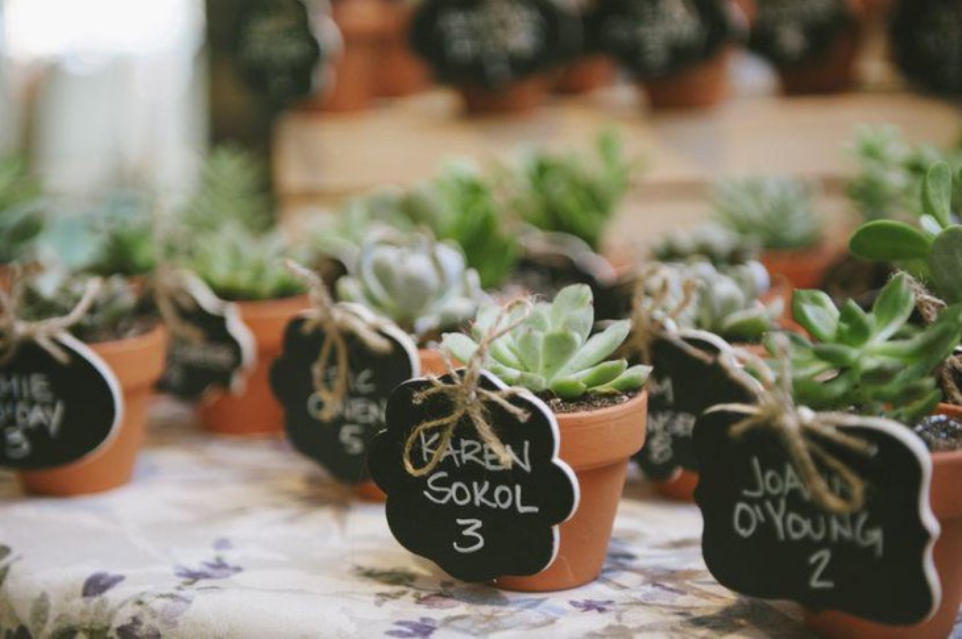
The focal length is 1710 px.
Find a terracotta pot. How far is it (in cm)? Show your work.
Position in the image: (598, 492)
Endpoints: (556, 589), (643, 391)
Span in the image = √((643 - 556)² + (589 - 391)²) = 216 px
Actual span ≈ 6.7 cm
Depth = focal length × actual span / span in the image = 1710 × 6.7 / 216 = 53.0 cm
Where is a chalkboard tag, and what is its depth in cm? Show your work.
Position in the image: (816, 538)
Endpoints: (700, 482), (932, 561)
Span in the image = √((932 - 700)² + (561 - 482)²) = 245 px
Actual span ≈ 6.8 cm
Depth = focal length × actual span / span in the image = 1710 × 6.8 / 245 = 47.5 cm
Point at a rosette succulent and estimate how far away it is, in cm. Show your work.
Position in the image: (554, 348)
Endpoints: (446, 335), (649, 369)
Span in the image = √((649 - 446)² + (369 - 335)²) = 206 px
Actual span ≈ 6.4 cm
Depth = focal length × actual span / span in the image = 1710 × 6.4 / 206 = 53.1 cm
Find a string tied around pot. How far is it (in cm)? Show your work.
Position in the image: (801, 432)
Endpoints: (728, 357), (862, 505)
Span in the image = √((862 - 728)² + (505 - 357)²) = 200 px
Actual span ≈ 5.5 cm
Depth = focal length × actual span / span in the image = 1710 × 5.5 / 200 = 47.0 cm
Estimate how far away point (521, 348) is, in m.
0.53
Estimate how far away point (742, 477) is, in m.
0.49
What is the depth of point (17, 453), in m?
0.63
